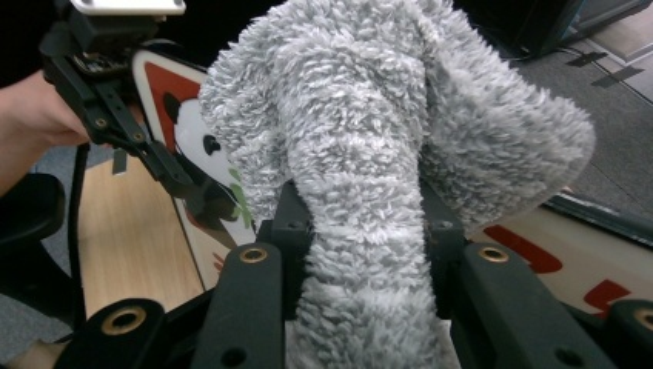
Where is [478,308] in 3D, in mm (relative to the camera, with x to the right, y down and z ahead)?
(29, 23, 63)

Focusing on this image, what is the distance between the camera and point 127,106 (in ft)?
0.767

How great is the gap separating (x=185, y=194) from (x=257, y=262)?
186mm

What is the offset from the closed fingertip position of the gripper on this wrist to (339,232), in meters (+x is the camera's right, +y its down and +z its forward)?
(-0.006, 0.003, -0.035)

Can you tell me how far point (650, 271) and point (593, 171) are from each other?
4.315 feet

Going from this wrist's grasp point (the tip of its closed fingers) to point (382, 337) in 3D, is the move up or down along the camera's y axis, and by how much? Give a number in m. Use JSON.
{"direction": "down", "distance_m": 0.024}

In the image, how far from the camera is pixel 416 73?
3.20 inches

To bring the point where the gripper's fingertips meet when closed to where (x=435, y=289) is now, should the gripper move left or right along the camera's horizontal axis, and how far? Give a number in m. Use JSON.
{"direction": "right", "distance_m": 0.018}

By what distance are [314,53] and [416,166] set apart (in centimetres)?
3.9

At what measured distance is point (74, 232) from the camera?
1.460 ft

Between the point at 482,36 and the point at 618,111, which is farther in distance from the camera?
the point at 482,36

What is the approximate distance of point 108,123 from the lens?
21.8 cm

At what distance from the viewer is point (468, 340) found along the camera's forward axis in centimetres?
7.0

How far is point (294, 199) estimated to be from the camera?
0.294 feet

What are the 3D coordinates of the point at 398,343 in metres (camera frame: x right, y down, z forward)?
(0.016, 0.034, 0.071)

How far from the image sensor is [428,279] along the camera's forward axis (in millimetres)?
77

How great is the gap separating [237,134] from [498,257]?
0.078 m

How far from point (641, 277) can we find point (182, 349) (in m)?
0.136

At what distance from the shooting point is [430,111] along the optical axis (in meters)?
0.086

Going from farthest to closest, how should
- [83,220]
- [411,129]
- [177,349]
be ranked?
1. [83,220]
2. [411,129]
3. [177,349]

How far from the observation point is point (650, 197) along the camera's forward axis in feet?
3.482

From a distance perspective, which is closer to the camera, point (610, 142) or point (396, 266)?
point (396, 266)

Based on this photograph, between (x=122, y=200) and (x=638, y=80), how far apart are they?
5.869 feet

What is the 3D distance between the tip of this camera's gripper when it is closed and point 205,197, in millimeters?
157

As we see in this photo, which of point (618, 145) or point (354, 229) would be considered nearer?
point (354, 229)

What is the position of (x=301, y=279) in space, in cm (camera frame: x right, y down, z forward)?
(-0.6, 2.2, 8.0)

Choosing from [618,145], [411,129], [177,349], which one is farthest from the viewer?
[618,145]
